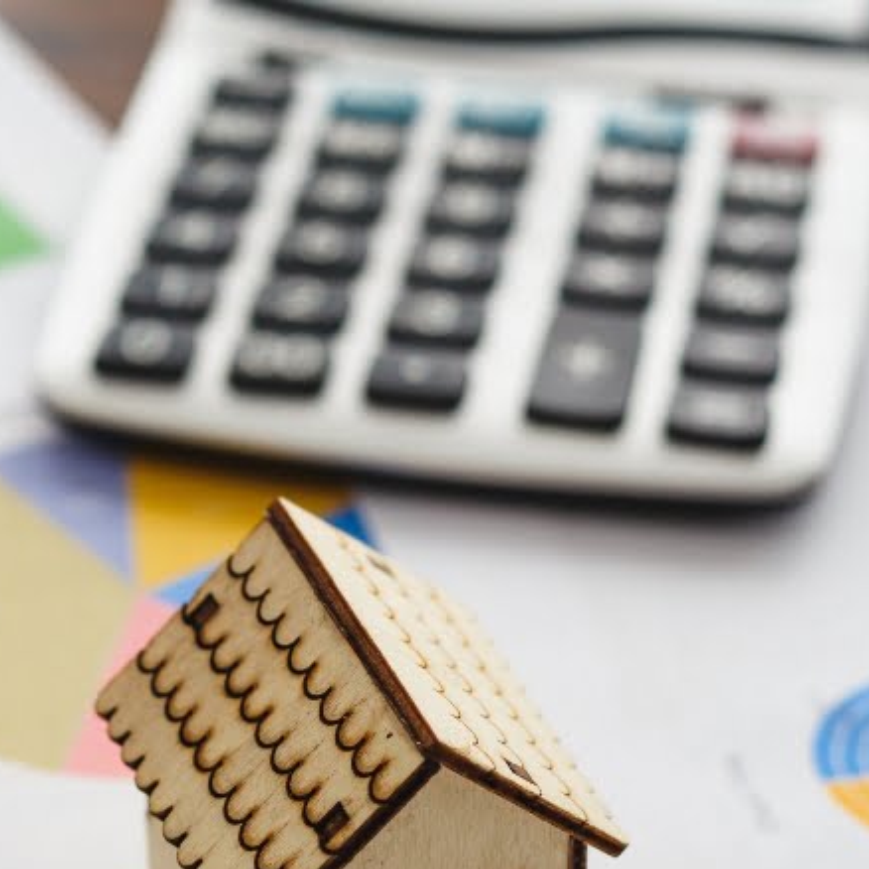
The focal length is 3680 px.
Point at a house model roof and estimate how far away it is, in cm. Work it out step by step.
Position in the image: (322, 719)
Opposite edges: (108, 729), (540, 715)
Span in the image = sqrt((540 - 108)**2 + (729 - 715)**2) = 432 px
Physical span ~ 5.1 cm
Depth = focal length * physical span / span in the image = 3680 * 5.1 / 432 = 43.4 cm
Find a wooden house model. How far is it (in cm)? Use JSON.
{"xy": [356, 838], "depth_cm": 42.0}
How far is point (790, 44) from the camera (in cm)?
59.8
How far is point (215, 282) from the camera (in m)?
0.557
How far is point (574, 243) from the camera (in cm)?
56.1
